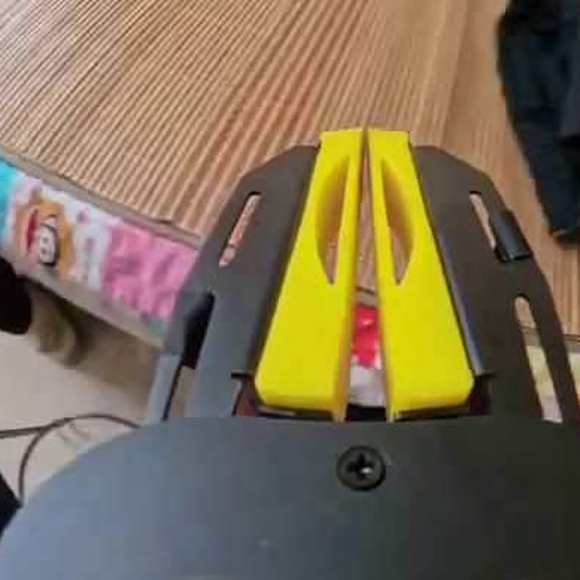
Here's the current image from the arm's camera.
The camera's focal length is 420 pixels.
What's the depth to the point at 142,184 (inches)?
13.2
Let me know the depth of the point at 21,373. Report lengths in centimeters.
94.2
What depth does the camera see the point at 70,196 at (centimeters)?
33.1
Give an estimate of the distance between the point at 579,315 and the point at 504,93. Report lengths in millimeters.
247
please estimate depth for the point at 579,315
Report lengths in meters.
0.323
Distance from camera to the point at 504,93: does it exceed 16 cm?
yes
